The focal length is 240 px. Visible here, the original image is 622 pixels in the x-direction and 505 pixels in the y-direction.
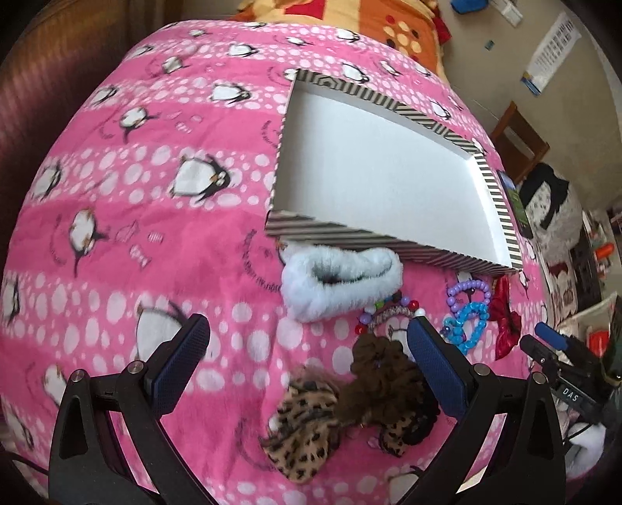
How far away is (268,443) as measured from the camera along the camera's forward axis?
0.111 m

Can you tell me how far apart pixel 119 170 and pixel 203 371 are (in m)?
0.188

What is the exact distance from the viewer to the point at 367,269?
0.495 ft

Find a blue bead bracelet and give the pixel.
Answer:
(469, 324)

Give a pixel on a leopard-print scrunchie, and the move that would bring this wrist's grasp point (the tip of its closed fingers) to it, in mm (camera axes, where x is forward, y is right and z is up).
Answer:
[311,423], offset (-3, 2, -75)

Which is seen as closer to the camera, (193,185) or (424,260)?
(193,185)

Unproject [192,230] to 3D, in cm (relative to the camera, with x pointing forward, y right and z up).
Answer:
(16.6, -8.8, 1.8)

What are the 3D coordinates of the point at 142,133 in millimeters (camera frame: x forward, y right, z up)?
(177, -169, 123)

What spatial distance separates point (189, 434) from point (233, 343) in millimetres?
78

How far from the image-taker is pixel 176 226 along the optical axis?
16.4 centimetres

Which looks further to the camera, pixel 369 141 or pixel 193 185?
pixel 369 141

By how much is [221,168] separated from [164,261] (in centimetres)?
9.5

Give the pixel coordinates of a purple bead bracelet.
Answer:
[469,291]

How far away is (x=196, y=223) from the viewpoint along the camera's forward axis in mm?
169

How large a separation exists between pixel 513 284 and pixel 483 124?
95.5cm

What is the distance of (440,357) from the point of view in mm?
76

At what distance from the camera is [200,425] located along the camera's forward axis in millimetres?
119

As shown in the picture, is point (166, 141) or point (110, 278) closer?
point (110, 278)

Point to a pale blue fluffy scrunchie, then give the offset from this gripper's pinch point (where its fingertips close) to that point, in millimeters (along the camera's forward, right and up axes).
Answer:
(342, 287), offset (6, 20, 16)

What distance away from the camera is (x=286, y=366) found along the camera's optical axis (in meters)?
0.152

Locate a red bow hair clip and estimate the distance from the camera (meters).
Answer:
(505, 315), 0.211 meters

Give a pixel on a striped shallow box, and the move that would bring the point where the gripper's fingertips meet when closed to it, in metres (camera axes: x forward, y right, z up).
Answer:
(299,227), offset (0.037, -0.006, 0.054)

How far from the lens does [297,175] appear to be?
21.1 cm
